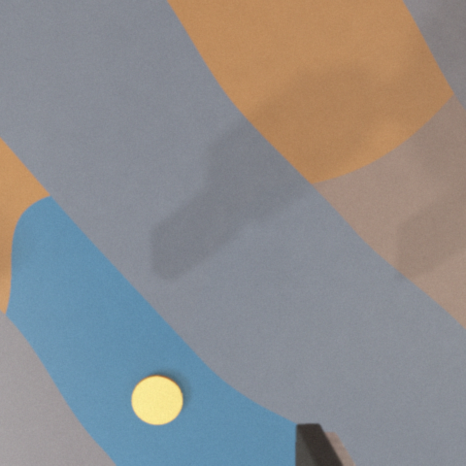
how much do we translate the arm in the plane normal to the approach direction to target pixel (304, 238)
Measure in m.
right 0.055, up 0.040

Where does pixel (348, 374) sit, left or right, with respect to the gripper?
right

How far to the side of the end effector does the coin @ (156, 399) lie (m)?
right 0.005

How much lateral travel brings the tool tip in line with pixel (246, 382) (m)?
right 0.036

